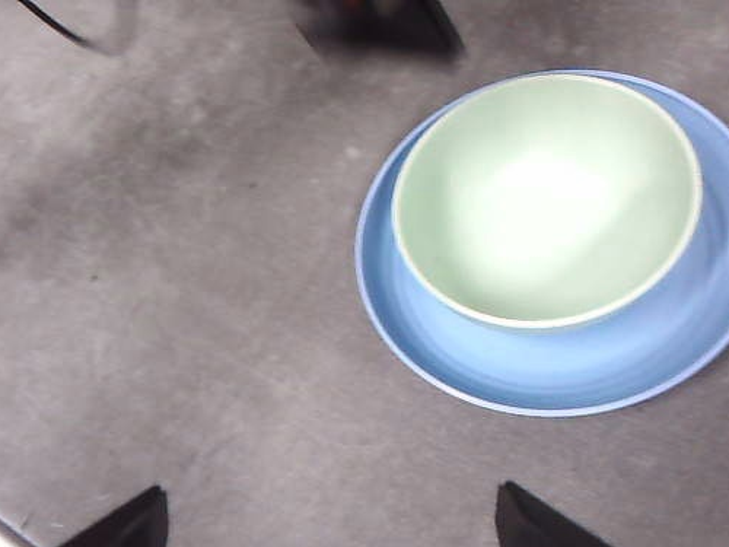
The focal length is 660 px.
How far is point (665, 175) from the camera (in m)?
0.314
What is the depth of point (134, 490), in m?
0.375
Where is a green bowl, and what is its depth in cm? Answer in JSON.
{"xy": [547, 200], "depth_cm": 37.2}
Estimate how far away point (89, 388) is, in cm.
40.9
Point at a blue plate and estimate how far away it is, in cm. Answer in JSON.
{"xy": [613, 363], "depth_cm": 32.4}
